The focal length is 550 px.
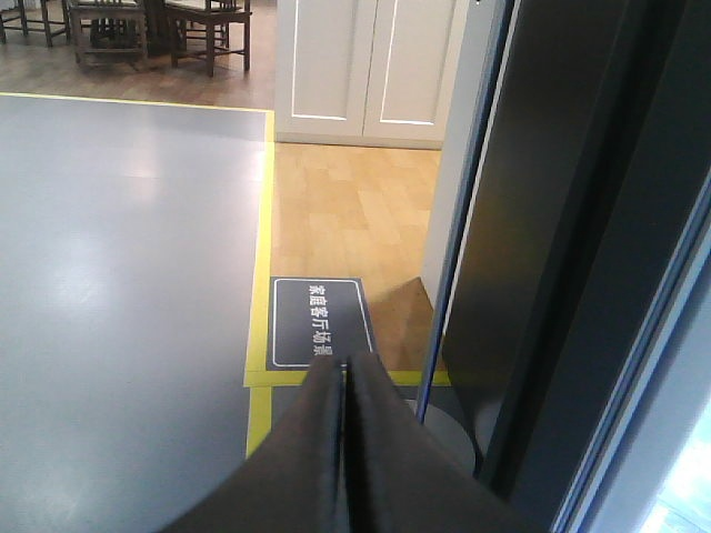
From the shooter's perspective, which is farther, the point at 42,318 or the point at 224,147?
the point at 224,147

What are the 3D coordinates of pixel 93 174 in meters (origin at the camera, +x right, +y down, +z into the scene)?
(-1.140, -0.315, 2.516)

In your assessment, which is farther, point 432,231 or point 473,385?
point 432,231

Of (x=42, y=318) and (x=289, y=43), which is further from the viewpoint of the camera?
(x=289, y=43)

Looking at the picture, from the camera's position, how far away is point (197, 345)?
154.0cm

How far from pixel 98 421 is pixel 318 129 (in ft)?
7.041

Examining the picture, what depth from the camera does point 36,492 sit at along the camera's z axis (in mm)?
1120

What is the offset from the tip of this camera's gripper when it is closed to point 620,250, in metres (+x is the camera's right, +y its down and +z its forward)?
(0.156, -0.026, 0.188)

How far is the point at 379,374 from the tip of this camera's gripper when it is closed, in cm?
2.4

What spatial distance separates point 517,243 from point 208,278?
1116mm

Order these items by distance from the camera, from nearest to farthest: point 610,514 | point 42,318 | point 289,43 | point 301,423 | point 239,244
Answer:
1. point 301,423
2. point 610,514
3. point 42,318
4. point 239,244
5. point 289,43

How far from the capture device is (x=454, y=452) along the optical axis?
0.074m

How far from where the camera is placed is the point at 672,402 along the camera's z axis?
33.3cm

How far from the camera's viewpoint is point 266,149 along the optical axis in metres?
2.941

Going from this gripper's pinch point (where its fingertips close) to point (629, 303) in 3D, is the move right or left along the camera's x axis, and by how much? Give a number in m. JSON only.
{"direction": "right", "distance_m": 0.163}

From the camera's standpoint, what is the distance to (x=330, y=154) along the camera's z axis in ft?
9.735

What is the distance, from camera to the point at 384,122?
3.093 meters

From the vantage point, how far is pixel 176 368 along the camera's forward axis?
1.460 metres

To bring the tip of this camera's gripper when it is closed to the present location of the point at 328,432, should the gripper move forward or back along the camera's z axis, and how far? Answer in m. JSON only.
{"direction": "back", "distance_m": 0.039}

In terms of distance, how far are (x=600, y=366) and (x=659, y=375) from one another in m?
0.034

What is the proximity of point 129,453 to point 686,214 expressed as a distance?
1.238 metres

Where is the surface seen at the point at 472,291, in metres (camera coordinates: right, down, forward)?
(0.307, 0.114, 1.292)

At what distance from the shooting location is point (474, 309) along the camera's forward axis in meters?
1.284

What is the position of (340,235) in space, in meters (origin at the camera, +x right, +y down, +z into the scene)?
(-0.009, -0.030, 2.158)

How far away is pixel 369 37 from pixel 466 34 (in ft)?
4.780

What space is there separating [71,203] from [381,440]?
2453 millimetres

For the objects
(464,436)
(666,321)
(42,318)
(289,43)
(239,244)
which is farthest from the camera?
(289,43)
